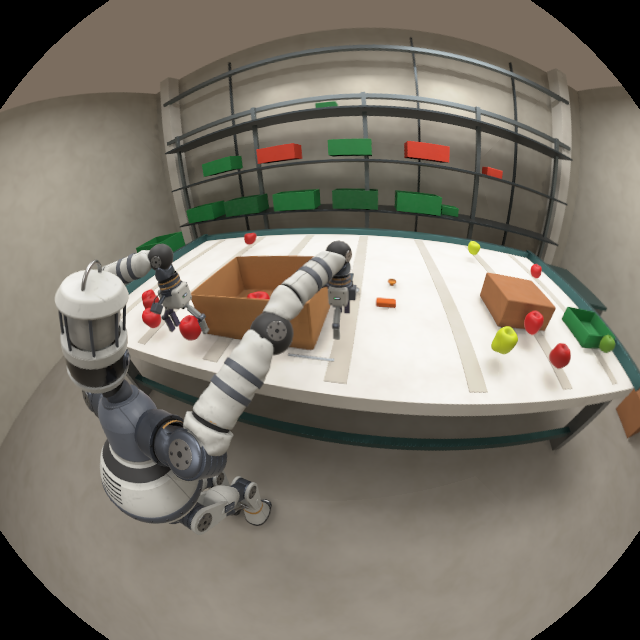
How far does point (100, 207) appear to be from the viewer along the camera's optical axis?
2.369 metres

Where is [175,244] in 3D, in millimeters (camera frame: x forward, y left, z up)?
(2851, 2156, 1127)

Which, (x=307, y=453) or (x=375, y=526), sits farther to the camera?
(x=307, y=453)

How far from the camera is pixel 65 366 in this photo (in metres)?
1.826

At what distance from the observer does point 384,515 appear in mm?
900

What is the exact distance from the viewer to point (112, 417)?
309mm

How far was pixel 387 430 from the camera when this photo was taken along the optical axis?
1343mm

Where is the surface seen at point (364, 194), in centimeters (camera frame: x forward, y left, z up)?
(263.1, -57.2, 161.4)

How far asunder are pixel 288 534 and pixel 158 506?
0.937 meters

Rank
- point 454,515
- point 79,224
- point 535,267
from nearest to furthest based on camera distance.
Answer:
point 454,515, point 535,267, point 79,224

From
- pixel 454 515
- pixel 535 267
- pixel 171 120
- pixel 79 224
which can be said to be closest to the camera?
pixel 454 515

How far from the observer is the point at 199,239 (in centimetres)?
232.4

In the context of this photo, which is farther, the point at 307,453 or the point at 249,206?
the point at 249,206

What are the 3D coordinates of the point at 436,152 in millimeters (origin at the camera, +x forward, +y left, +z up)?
(2067, -1440, 2070)

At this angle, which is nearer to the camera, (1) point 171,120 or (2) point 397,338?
(2) point 397,338

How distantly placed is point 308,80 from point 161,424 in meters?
4.444

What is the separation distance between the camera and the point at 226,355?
89.1cm

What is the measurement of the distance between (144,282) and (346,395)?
6.616ft

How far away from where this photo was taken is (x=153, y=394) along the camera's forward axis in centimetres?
161.4

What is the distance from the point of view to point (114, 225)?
2.784 meters

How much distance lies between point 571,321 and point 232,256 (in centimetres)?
257.3

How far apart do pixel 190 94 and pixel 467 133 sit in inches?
200.24

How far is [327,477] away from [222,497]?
73.3 cm
